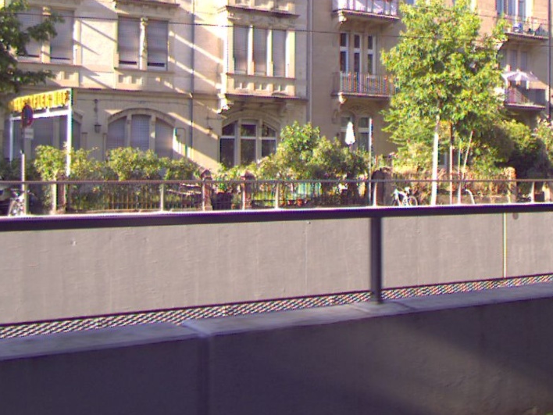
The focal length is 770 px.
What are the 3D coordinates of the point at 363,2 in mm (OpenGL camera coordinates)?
(4069, 9165, -35287)

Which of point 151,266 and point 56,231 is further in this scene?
point 151,266

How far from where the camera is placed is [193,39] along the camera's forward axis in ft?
105

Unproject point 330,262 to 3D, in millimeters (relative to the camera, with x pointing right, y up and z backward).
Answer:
(894, -880, -13041)

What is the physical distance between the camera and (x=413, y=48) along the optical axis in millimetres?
25335

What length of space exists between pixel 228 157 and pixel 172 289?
22049mm

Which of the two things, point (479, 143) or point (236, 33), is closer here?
point (236, 33)

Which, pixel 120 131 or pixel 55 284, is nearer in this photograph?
pixel 55 284

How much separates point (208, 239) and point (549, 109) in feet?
118

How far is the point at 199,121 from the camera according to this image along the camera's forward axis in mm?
32244

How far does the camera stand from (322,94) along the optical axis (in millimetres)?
35435

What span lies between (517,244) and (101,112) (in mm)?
19398

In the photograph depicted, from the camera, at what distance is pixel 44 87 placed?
29.0 m

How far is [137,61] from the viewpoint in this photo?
3079cm

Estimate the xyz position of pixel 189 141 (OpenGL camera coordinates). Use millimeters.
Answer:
(-3640, 2680, -32081)

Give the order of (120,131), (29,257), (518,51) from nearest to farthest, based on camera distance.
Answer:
(29,257) < (120,131) < (518,51)

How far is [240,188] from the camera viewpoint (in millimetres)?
26851

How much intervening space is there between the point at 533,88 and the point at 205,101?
762 inches

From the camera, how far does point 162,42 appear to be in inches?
1239

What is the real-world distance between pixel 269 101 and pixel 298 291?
2188cm

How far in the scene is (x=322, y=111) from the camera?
116 feet

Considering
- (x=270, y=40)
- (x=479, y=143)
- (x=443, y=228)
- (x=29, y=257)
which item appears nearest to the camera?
(x=29, y=257)

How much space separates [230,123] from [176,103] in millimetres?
7602
